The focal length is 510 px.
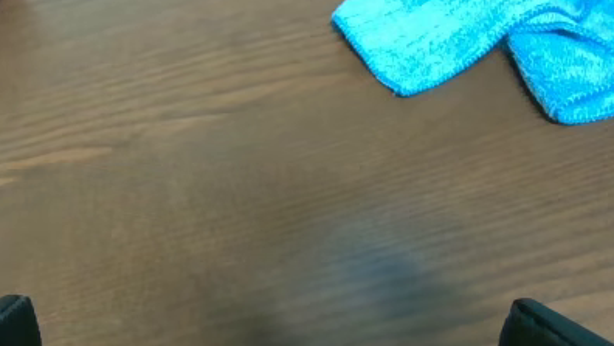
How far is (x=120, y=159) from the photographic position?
302 mm

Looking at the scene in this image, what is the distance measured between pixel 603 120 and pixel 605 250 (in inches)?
3.22

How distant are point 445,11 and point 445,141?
0.10 m

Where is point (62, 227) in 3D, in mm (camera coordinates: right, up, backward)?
(-138, -31, -274)

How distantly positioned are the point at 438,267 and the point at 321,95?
0.430ft

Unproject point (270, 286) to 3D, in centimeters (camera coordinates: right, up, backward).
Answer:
(-1.8, -5.3, -23.9)

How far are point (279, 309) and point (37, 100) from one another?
0.808ft

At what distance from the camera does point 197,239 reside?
0.851ft

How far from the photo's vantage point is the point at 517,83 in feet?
1.00

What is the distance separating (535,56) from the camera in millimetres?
291

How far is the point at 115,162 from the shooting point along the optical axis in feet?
0.99

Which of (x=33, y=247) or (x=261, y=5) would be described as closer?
(x=33, y=247)

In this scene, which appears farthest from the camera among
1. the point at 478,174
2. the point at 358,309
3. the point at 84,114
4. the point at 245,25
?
the point at 245,25

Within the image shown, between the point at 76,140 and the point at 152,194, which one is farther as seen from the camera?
the point at 76,140

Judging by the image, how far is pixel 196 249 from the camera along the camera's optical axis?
0.840ft

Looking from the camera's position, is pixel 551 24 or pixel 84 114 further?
pixel 84 114

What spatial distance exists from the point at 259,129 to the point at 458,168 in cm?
11.5

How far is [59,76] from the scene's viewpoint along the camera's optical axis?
1.191 ft

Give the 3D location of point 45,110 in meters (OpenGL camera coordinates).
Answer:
(-0.185, 0.044, -0.340)

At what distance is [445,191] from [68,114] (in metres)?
0.25

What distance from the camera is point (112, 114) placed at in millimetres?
329

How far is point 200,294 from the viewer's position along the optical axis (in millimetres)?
240

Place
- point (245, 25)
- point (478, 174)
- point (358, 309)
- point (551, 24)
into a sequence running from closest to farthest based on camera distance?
point (358, 309) < point (478, 174) < point (551, 24) < point (245, 25)
